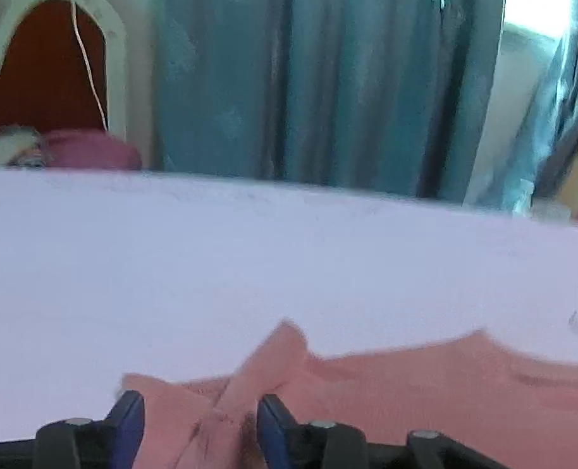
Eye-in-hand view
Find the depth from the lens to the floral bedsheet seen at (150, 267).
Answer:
29.0 centimeters
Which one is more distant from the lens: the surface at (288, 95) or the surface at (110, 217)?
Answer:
the surface at (288, 95)
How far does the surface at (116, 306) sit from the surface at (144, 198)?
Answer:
14.5 centimeters
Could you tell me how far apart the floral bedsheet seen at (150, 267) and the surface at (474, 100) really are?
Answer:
104.5 centimeters
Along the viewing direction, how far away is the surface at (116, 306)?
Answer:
25.2 centimeters
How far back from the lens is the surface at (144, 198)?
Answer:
37.6 centimeters
